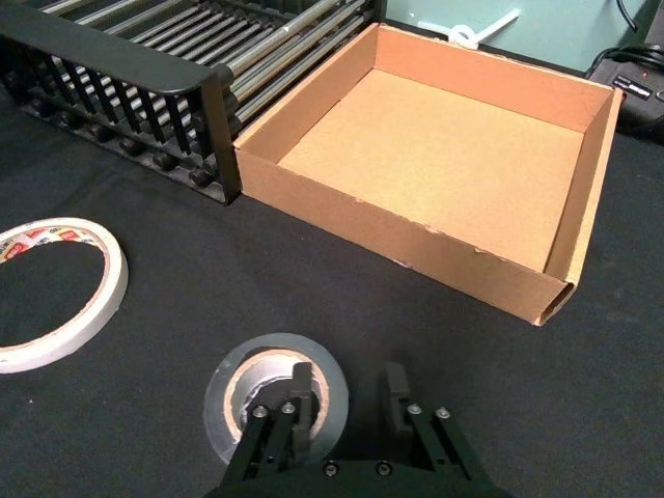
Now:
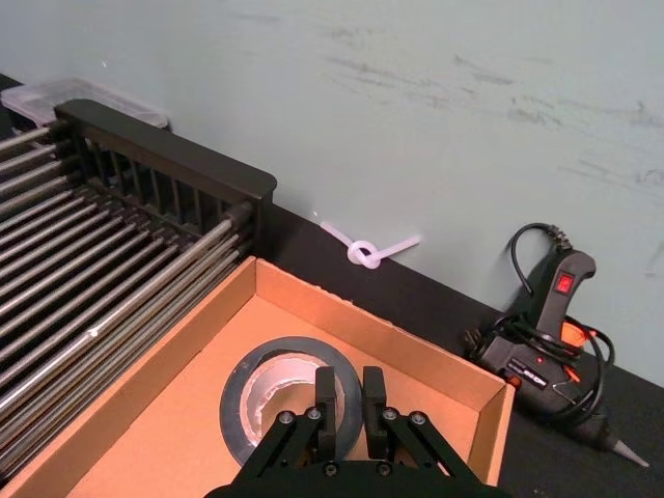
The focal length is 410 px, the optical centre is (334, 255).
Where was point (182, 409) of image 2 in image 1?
[335, 132]
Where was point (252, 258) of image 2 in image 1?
[375, 24]
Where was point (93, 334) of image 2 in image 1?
[285, 31]
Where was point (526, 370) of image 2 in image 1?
[631, 85]
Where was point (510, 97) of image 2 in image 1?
out of view
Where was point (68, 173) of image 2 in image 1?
out of view
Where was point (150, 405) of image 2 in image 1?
[310, 130]
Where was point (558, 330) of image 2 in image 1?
out of view
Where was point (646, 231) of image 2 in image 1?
out of view
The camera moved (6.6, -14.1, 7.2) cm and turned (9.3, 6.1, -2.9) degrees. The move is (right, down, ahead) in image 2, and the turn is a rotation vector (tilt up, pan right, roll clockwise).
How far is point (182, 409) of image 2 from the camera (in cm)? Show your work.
Same point in image 1: (335, 132)
Lens distortion: small
Corrected for the turn = (335, 132) rotated by (-9.3, -6.1, 2.9) degrees = (296, 201)
Disparity in y = 201 − 409 = -208 px
Pixels from centre = 201 − 255 = -54 px
Depth = (focal length × move down − pixels from centre × move ahead) ÷ disparity = (410 × (-14.1) − (-54) × 7.2) ÷ (-208) = (-5781 − (-388.8)) ÷ (-208) = -5392.2 ÷ (-208) = 25.9 cm
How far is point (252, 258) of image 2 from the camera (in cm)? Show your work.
Same point in image 1: (375, 24)
Lens distortion: small
Corrected for the turn = (375, 24) rotated by (-9.3, -6.1, 2.9) degrees = (339, 107)
Disparity in y = 107 − 258 = -151 px
Pixels from centre = 107 − 255 = -148 px
Depth = (focal length × move down − pixels from centre × move ahead) ÷ disparity = (410 × (-14.1) − (-148) × 7.2) ÷ (-151) = (-5781 − (-1065.6)) ÷ (-151) = -4715.4 ÷ (-151) = 31.2 cm
